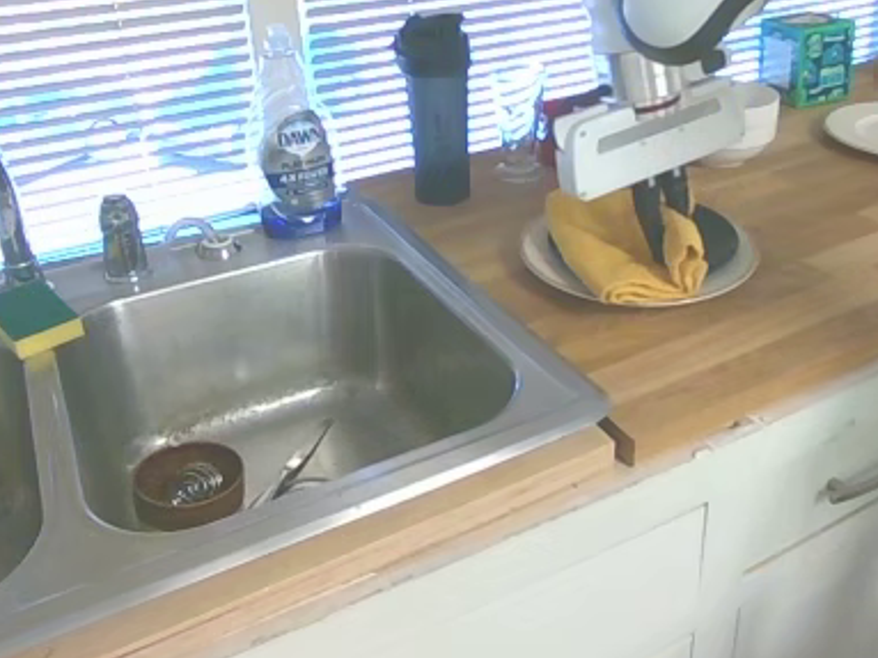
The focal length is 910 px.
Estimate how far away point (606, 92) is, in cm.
83.7
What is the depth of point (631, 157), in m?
0.851
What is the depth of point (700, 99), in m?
0.870
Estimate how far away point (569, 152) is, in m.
0.832
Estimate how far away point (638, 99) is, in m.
0.822
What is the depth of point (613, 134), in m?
0.839
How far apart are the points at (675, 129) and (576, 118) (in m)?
0.103
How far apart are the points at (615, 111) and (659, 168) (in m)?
0.078
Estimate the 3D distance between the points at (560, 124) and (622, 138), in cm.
6.2
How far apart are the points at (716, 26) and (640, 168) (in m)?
0.208
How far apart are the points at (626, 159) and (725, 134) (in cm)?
11.3
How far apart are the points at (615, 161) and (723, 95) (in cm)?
13.1
